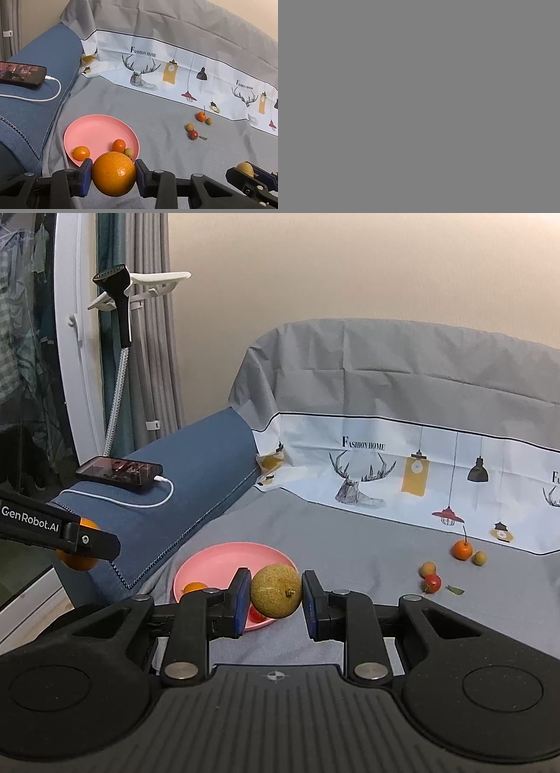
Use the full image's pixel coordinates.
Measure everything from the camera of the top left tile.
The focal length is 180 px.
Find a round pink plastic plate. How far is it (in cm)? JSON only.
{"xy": [95, 127], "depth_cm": 52.0}
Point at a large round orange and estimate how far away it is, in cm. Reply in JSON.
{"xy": [113, 173], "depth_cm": 12.4}
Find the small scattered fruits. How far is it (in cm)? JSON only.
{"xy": [193, 133], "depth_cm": 57.4}
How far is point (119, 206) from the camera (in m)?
0.378
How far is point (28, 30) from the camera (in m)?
0.958
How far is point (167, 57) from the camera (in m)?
0.793
